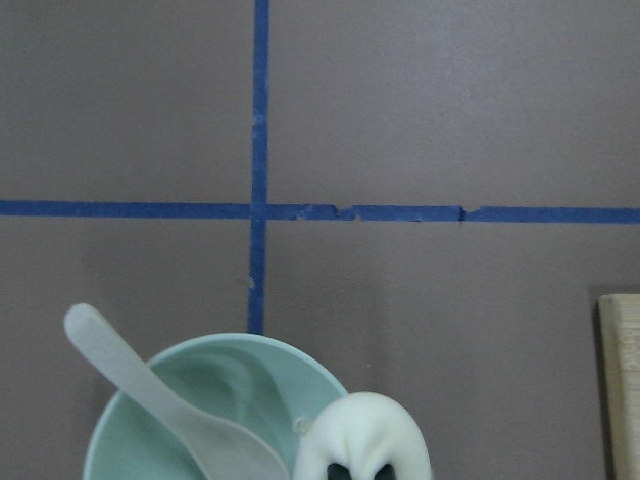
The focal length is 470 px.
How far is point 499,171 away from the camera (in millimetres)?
295

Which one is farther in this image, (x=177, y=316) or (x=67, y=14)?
(x=67, y=14)

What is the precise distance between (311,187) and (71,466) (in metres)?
0.214

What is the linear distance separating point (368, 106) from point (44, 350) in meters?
0.249

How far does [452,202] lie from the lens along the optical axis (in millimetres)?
292

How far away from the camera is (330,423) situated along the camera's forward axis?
0.555 feet

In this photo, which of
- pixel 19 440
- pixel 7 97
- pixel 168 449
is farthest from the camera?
pixel 7 97

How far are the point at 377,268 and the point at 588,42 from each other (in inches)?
8.09

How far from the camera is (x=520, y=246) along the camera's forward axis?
28.8 centimetres

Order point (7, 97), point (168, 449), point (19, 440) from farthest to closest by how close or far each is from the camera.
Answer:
point (7, 97)
point (19, 440)
point (168, 449)

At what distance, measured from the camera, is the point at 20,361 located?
0.922 feet

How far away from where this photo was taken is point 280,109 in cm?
30.3

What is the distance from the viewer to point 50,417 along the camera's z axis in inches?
10.85

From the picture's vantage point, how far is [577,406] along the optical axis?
0.892ft

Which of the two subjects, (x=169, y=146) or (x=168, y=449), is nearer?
(x=168, y=449)

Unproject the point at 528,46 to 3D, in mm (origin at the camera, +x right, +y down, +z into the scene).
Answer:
(137, -127, 308)

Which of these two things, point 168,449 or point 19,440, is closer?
point 168,449

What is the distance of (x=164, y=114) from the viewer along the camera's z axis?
30.4 centimetres

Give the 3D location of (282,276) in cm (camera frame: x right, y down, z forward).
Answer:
(-2.3, 2.2, 28.7)

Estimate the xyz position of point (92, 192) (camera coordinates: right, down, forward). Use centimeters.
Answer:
(-14.3, -3.0, 29.6)

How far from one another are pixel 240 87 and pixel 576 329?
0.255 metres

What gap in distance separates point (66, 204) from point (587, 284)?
1.059ft

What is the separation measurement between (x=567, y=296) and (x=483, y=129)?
11.5 centimetres
